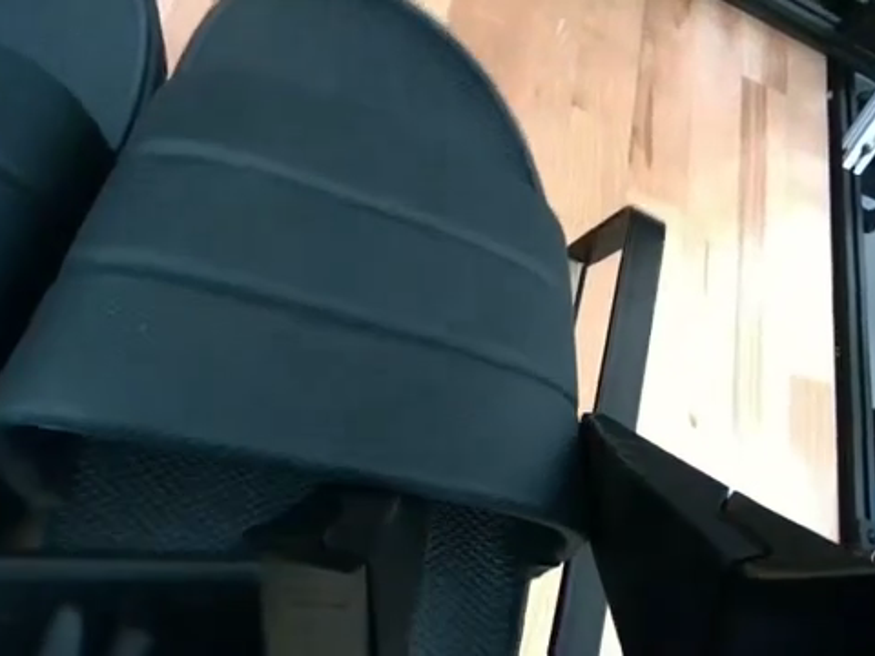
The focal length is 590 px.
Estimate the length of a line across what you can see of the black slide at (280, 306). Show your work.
Actual size ~ 8.4 cm
Edge pixels: (95, 205), (577, 468)
Size in the image = sqrt((577 - 95)**2 + (468 - 205)**2) = 549 px
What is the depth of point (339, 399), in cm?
8.0
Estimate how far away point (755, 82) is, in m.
0.46
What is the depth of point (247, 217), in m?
0.09
